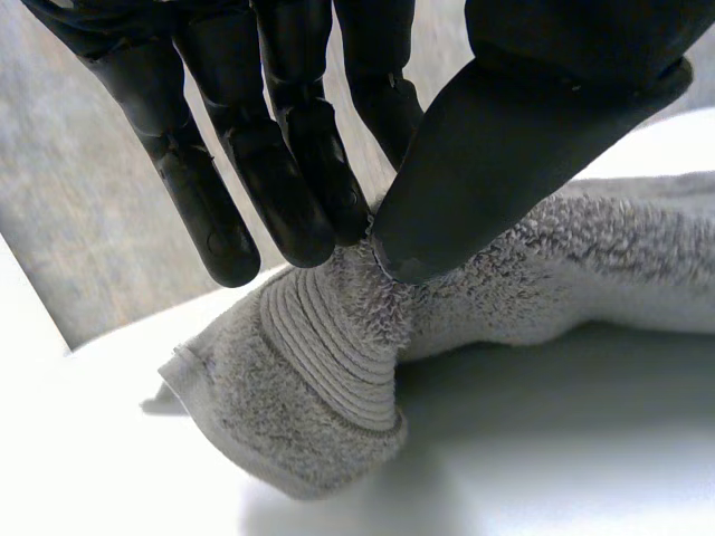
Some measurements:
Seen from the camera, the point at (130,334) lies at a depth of 66 centimetres.
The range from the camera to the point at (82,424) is 42 centimetres.
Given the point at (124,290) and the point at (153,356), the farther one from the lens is the point at (124,290).
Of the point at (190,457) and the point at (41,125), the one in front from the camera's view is the point at (190,457).
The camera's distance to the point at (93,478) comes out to 32 centimetres.
